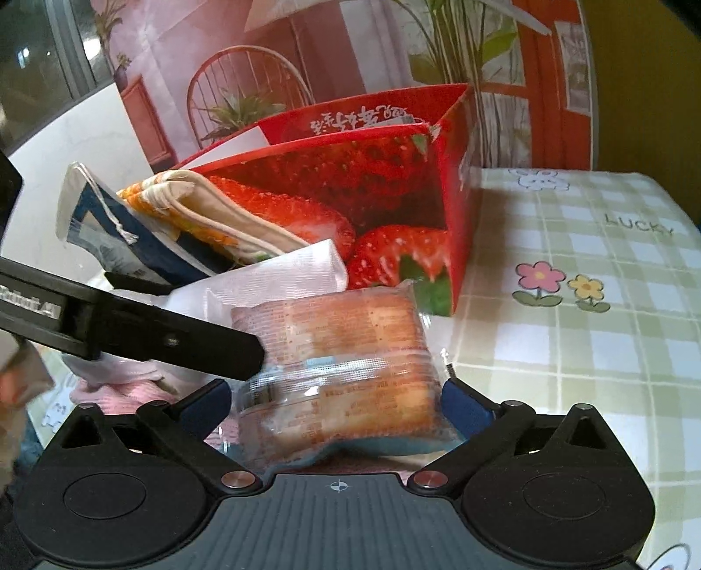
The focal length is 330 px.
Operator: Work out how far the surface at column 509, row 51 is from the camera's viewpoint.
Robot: It's about 33.5 centimeters away.
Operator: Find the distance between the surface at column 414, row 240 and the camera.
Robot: 19.2 centimeters.
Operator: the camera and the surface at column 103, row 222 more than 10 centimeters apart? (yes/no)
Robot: Yes
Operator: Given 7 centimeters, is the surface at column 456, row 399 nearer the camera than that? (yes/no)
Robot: No
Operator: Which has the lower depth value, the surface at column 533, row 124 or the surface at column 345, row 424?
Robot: The surface at column 345, row 424 is closest.
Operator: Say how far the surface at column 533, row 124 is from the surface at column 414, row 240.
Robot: It comes to 42.6 centimeters.
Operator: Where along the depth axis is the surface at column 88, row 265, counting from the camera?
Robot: Close to 94.7 centimeters.
